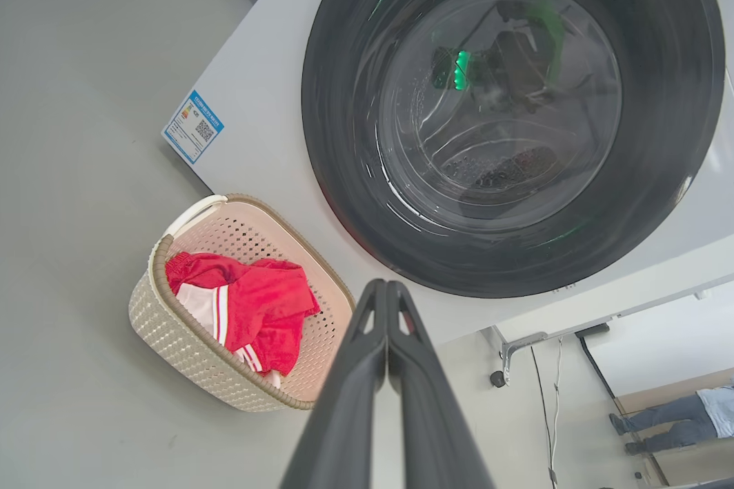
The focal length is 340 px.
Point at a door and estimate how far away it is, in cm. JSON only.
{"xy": [516, 138], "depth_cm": 47.1}
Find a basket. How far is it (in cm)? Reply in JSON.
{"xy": [178, 344], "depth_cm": 36.8}
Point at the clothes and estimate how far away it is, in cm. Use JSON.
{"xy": [240, 310], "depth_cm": 43.5}
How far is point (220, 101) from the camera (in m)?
0.492
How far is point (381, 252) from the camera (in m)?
0.529
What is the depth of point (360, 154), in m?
0.471
